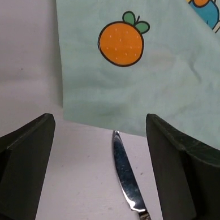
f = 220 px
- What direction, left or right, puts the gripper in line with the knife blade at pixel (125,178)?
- right
